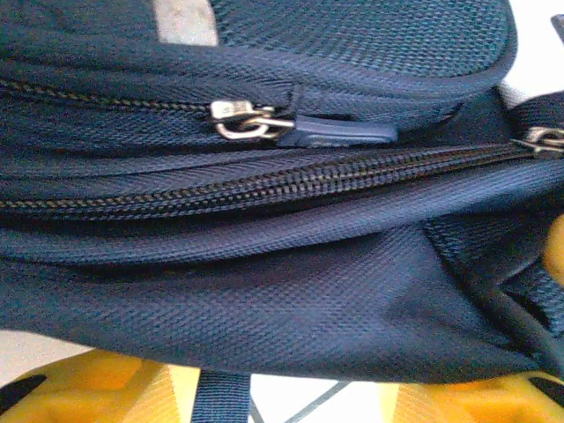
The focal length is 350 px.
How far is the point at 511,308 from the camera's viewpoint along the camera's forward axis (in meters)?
0.074

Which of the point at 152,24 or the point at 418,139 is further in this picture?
the point at 418,139

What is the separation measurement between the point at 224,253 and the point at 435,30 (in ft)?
0.230

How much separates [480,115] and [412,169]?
3.8cm

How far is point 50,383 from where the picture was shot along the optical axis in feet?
0.203

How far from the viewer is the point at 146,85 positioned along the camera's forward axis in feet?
0.222

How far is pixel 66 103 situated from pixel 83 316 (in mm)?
41

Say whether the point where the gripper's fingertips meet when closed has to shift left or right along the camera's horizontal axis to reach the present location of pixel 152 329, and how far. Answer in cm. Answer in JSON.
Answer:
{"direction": "left", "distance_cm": 2.4}

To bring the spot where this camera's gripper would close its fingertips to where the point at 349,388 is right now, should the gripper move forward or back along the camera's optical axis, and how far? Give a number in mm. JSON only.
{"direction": "forward", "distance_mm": 55}

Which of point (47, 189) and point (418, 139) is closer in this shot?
point (47, 189)

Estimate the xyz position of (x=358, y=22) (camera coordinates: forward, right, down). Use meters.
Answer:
(0.076, 0.017, -0.042)

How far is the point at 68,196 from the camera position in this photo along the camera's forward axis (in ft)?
0.232

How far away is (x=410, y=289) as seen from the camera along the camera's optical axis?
0.245 feet

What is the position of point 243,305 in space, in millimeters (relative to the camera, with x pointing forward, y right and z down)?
(64, -7, 17)

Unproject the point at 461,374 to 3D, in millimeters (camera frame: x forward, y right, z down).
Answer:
(67, 35, 31)

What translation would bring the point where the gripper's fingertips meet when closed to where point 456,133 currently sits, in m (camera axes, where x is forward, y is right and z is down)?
(0.004, 0.048, -0.057)

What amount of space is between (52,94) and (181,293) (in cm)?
4.5

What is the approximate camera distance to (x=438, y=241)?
0.273 ft

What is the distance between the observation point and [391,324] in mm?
70

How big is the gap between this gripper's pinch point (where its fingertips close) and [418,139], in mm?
65

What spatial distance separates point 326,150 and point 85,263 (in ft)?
0.186

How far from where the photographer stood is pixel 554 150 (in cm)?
8.6

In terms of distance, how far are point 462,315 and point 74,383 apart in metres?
0.079

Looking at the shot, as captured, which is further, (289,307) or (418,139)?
(418,139)

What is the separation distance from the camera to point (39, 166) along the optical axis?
0.070m
